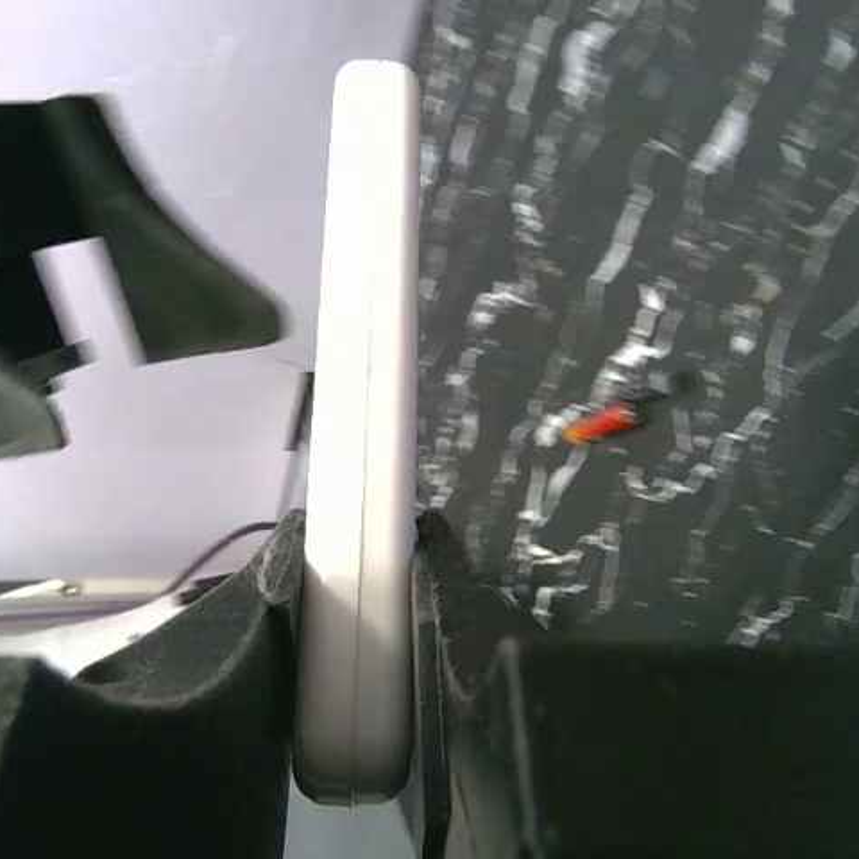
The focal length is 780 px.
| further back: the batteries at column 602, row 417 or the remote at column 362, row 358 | the batteries |
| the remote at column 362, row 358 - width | 1.6 centimetres |
